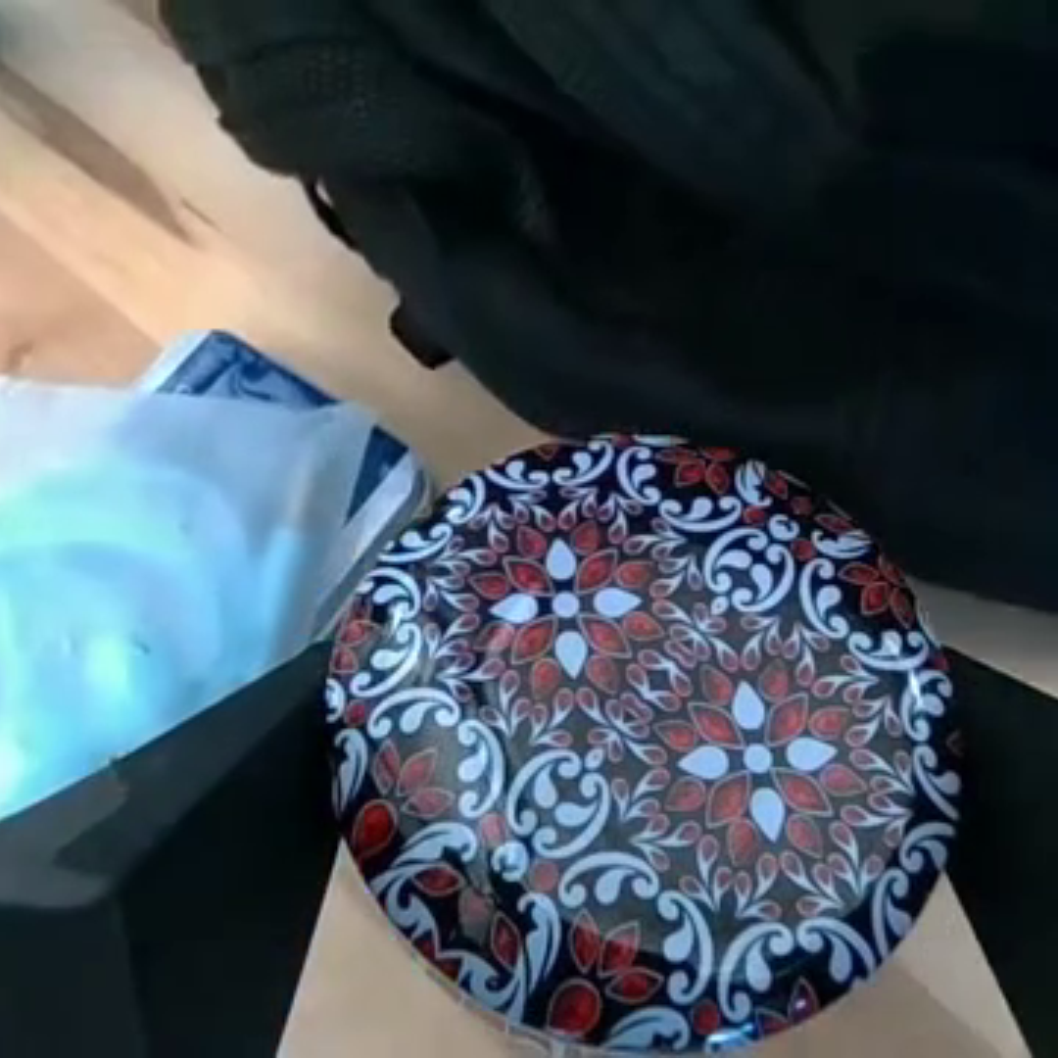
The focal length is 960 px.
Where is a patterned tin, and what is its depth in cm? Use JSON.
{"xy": [639, 733], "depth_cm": 8.6}
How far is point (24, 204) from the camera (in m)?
0.19
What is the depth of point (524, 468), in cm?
10.0
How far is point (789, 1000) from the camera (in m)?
0.08
